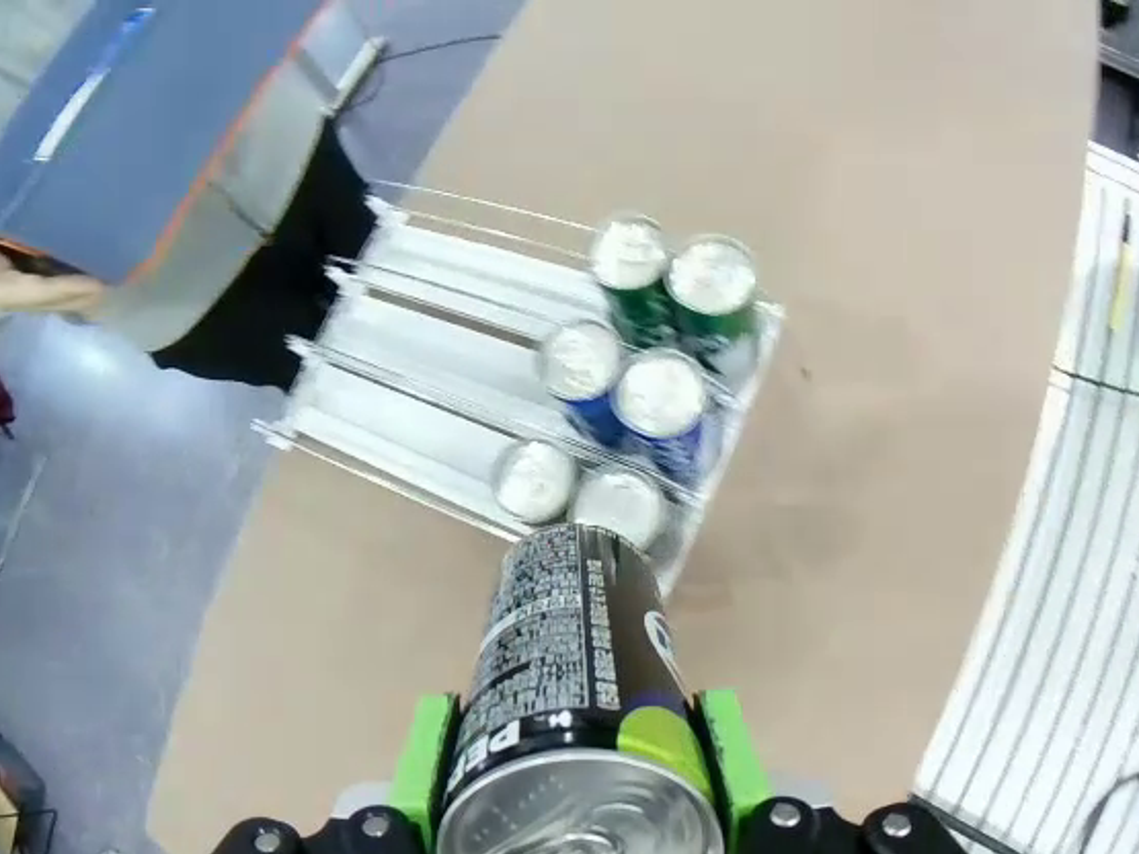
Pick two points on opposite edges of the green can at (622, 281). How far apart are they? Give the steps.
Physical size ~ 3.8 cm
Endpoints: (599, 283), (663, 278)
Size in the image = sqrt((663 - 599)**2 + (283 - 278)**2) = 64 px
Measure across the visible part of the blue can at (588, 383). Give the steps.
Physical size ~ 4.1 cm
Endpoints: (547, 385), (616, 383)
Size in the image = sqrt((616 - 547)**2 + (385 - 383)**2) = 69 px
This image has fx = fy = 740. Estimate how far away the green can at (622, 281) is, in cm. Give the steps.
Distance from the camera = focal length * physical size / size in the image = 740 * 3.8 / 64 = 43.9 cm
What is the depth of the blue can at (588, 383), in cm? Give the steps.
Distance from the camera = focal length * physical size / size in the image = 740 * 4.1 / 69 = 44.0 cm
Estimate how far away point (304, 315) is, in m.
0.794
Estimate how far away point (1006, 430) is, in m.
0.485
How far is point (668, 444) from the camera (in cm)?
41.7
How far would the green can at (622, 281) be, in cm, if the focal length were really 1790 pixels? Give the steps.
Distance from the camera = focal length * physical size / size in the image = 1790 * 3.8 / 64 = 106.3 cm
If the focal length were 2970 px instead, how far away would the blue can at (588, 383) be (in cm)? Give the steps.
Distance from the camera = focal length * physical size / size in the image = 2970 * 4.1 / 69 = 176.5 cm
